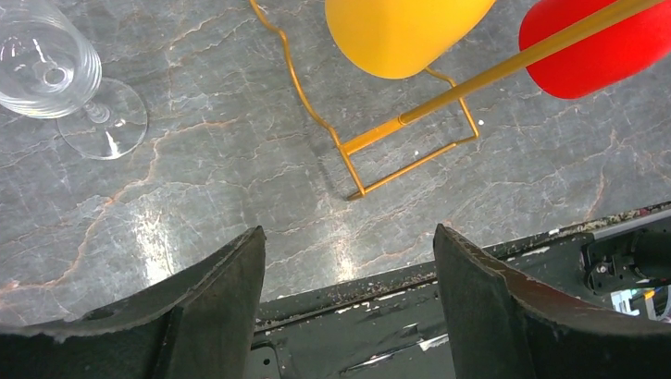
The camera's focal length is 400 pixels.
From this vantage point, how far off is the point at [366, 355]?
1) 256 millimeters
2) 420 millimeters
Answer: 2
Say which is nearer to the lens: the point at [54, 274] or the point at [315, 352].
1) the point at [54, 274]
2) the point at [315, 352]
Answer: 1
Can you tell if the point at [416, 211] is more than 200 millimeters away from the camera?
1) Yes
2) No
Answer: 1
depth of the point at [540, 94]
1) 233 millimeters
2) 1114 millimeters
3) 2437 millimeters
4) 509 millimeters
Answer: 4
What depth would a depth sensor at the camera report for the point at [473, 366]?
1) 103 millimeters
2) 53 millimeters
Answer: 1
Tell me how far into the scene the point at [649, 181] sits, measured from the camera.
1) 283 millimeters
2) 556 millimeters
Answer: 2
